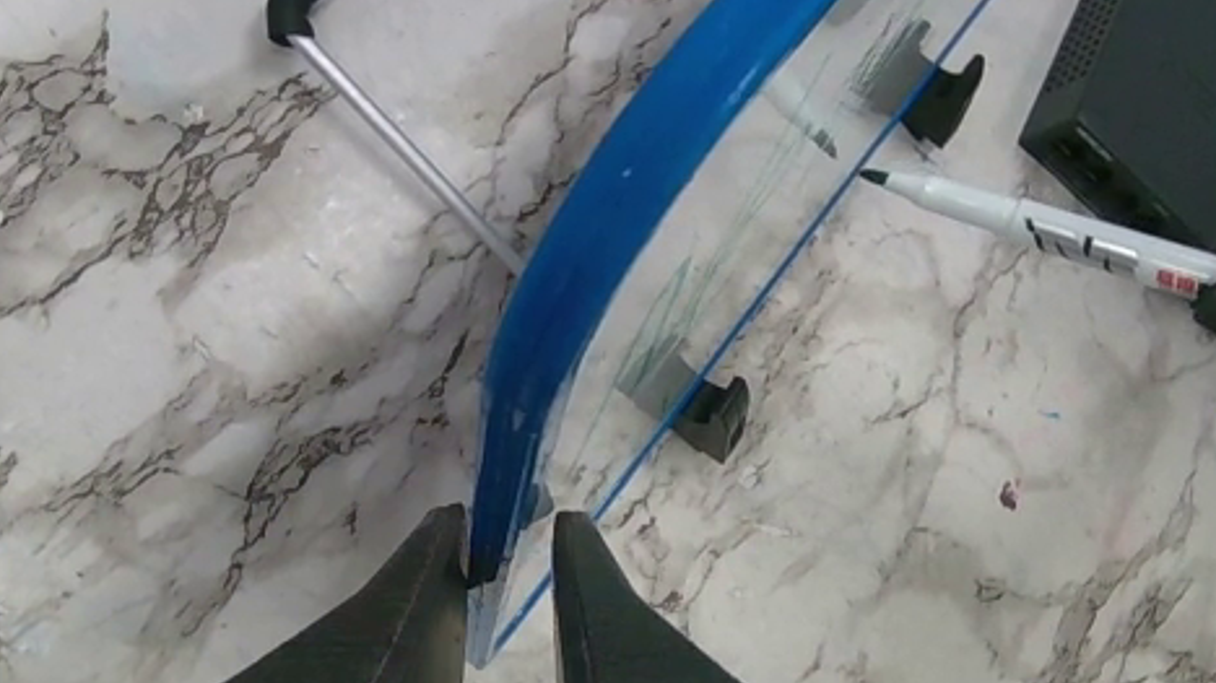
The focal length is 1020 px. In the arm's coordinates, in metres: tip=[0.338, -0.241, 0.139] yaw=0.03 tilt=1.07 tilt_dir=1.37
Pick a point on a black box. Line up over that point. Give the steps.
Black box: at (1175, 118)
Spot straight below the gripper: (347, 545)
Offset right in the picture ~ 0.285 m
Offset up in the picture ~ 0.151 m
Picture right, in the arm's axes = (cos(yaw), sin(yaw)) = (cos(0.03), sin(0.03)) = (1.000, 0.030)
Picture up, in the arm's axes = (-sin(yaw), cos(yaw)) = (-0.030, 1.000)
Move = offset right * picture right + offset up * picture up = 0.285 * (1.000, 0.030) + 0.151 * (-0.030, 1.000) = (0.280, 0.160) m
Target = tip + move = (0.338, -0.241) + (0.280, 0.160) = (0.618, -0.081) m
Length of the move = sqrt(0.280**2 + 0.160**2) = 0.322 m
Lined up before the move (within 0.02 m)? 0.322 >= 0.02, so no
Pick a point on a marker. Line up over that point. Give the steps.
Marker: at (1175, 268)
Spot straight below the gripper: (347, 545)
Offset right in the picture ~ 0.152 m
Offset up in the picture ~ 0.056 m
Picture right, in the arm's axes = (cos(yaw), sin(yaw)) = (cos(0.03), sin(0.03)) = (1.000, 0.030)
Picture up, in the arm's axes = (-sin(yaw), cos(yaw)) = (-0.030, 1.000)
Move = offset right * picture right + offset up * picture up = 0.152 * (1.000, 0.030) + 0.056 * (-0.030, 1.000) = (0.150, 0.061) m
Target = tip + move = (0.338, -0.241) + (0.150, 0.061) = (0.488, -0.180) m
Length of the move = sqrt(0.150**2 + 0.061**2) = 0.162 m
Lined up before the move (within 0.02 m)? 0.162 >= 0.02, so no
